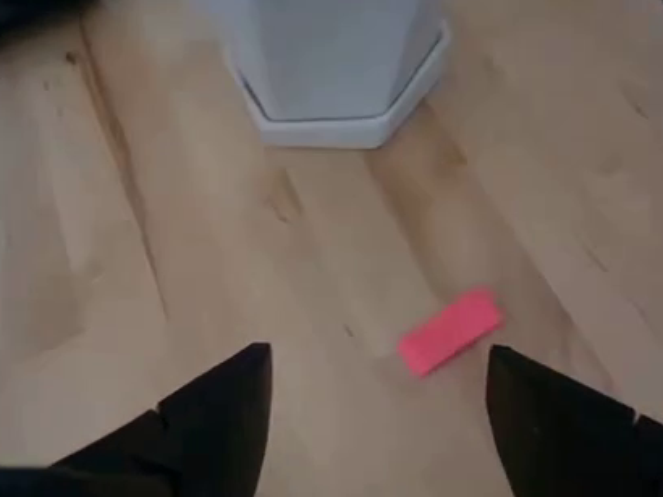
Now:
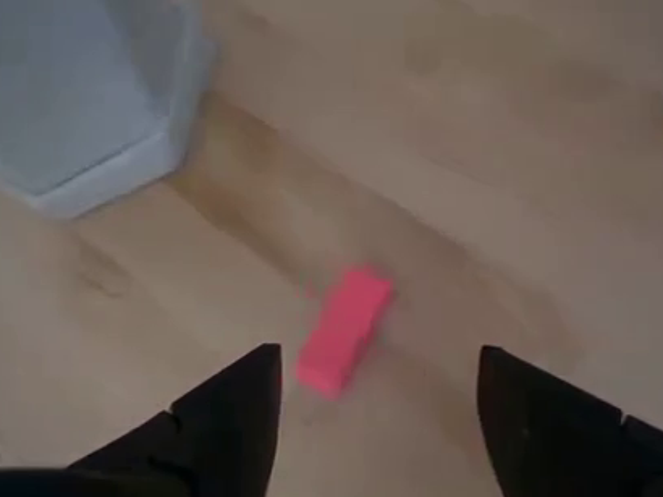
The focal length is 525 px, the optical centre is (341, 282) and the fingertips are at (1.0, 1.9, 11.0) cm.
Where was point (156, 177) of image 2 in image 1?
[359, 147]
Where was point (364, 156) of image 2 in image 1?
[528, 214]
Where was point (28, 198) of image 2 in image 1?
[260, 118]
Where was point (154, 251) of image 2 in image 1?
[331, 204]
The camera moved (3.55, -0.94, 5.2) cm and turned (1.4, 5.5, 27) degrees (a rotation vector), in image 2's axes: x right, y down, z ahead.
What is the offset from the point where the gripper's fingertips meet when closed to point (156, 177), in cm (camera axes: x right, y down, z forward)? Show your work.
In image 1: (359, 147)
Lens distortion: small
With the camera's turn undone = (359, 147) rotated by (-1.4, -5.5, -27) degrees = (250, 177)
Parallax in x = 250 - 156 = 94 px
Pixels from centre = 250 - 341 = -91 px
Depth = (focal length * move right - pixels from centre * move ahead) / parallax = (525 * 3.55 - (-91) * 5.2) / 94 = (1863.75 - (-473.2)) / 94 = 2336.95 / 94 = 24.9 cm
Right of the camera = (x - centre x) * depth / focal length = (156 - 341) * 24.9 / 525 = -8.8 cm
Down from the camera = (y - centre y) * depth / focal length = (177 - 282) * 24.9 / 525 = -5.0 cm
Offset = (right, down, depth) - fingertips = (-8.8, -5.0, 24.9) - (1.0, 1.9, 11.0) = (-9.8, -6.9, 13.9) cm
Between the fingers? no
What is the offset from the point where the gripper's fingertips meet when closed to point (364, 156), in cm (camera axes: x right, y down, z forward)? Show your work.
In image 1: (528, 214)
Lens distortion: small
With the camera's turn undone = (528, 214) rotated by (-1.4, -5.5, -27) degrees = (428, 164)
Parallax in x = 428 - 364 = 64 px
Pixels from centre = 428 - 341 = 87 px
Depth = (focal length * move right - pixels from centre * move ahead) / parallax = (525 * 3.55 - 87 * 5.2) / 64 = (1863.75 - 452.4) / 64 = 1411.35 / 64 = 22.1 cm
Right of the camera = (x - centre x) * depth / focal length = (364 - 341) * 22.1 / 525 = 1.0 cm
Down from the camera = (y - centre y) * depth / focal length = (156 - 282) * 22.1 / 525 = -5.3 cm
Offset = (right, down, depth) - fingertips = (1.0, -5.3, 22.1) - (1.0, 1.9, 11.0) = (0.0, -7.2, 11.1) cm
Between the fingers? no
